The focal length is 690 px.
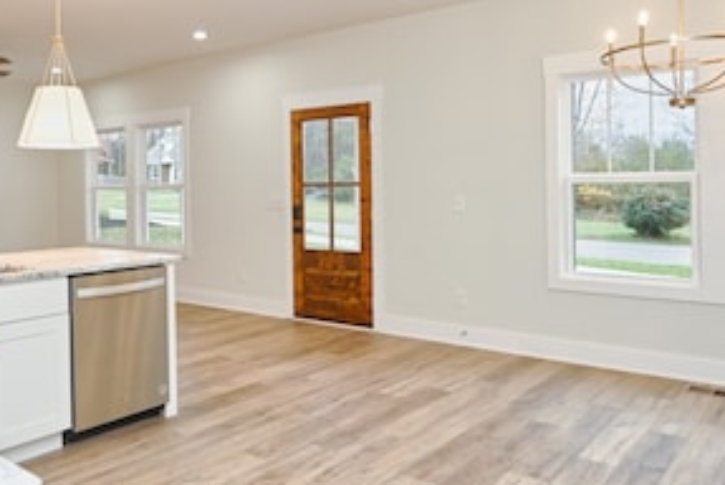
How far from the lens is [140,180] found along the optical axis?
736 centimetres

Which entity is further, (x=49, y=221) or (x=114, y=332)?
(x=49, y=221)

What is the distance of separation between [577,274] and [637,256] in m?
0.38

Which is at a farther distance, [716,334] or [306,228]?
[306,228]

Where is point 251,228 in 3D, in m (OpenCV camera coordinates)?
(-1.09, -0.15, 6.43)

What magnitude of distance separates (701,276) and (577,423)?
4.50 feet

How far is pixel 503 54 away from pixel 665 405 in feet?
8.01

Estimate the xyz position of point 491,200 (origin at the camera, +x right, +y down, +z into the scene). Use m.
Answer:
(0.88, -0.33, 5.10)

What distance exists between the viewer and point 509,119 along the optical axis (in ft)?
16.3

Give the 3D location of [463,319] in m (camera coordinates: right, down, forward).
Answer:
(0.70, 0.54, 5.32)

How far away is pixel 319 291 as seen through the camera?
19.9 feet

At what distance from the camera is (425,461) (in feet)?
10.6

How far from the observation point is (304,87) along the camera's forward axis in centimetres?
597

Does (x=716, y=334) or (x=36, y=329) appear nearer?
(x=36, y=329)

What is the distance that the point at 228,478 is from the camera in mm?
2938

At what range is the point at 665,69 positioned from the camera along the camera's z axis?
4319 millimetres

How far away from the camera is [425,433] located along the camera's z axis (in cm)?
355

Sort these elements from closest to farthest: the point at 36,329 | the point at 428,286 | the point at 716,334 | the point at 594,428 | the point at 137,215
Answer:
the point at 36,329 < the point at 594,428 < the point at 716,334 < the point at 428,286 < the point at 137,215

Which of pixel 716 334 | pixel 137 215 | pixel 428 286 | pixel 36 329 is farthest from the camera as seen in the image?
pixel 137 215

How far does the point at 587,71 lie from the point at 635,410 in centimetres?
208

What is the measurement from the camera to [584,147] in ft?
15.9

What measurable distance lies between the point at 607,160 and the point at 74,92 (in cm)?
343

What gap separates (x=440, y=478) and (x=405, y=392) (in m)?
1.12
